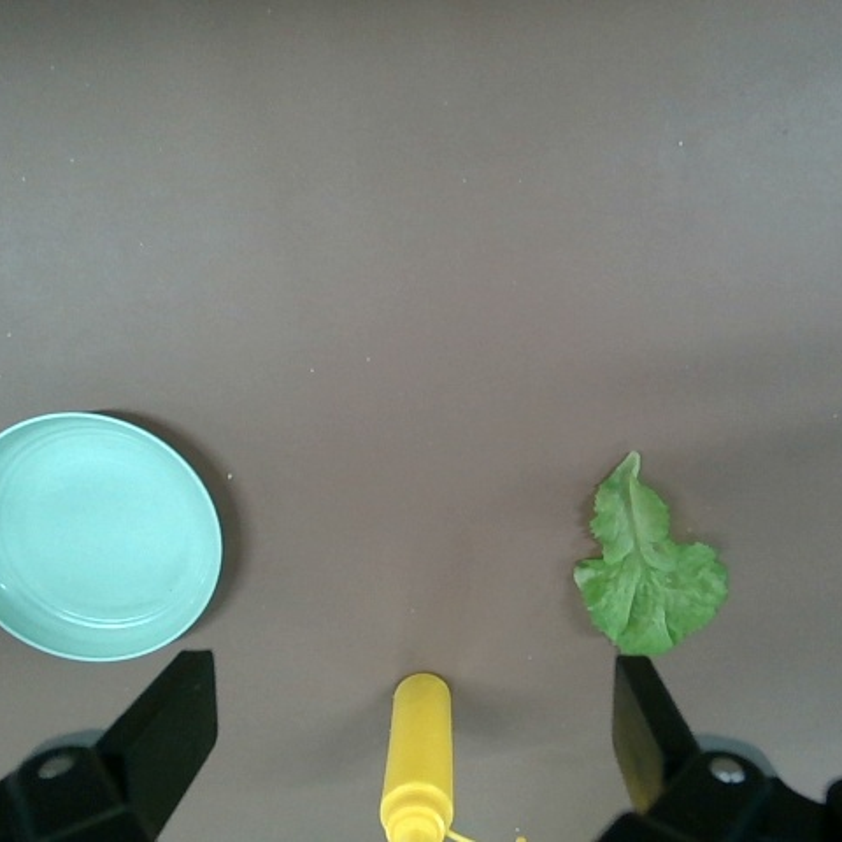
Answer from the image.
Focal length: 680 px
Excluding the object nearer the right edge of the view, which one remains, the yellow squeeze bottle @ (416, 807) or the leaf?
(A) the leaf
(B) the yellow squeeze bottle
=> (B) the yellow squeeze bottle
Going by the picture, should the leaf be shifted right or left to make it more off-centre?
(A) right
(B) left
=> (A) right
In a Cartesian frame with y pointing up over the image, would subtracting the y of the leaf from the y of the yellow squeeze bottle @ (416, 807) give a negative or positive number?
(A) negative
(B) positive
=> (A) negative
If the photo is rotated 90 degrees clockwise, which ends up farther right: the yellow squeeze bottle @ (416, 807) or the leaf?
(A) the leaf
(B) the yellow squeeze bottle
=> (A) the leaf
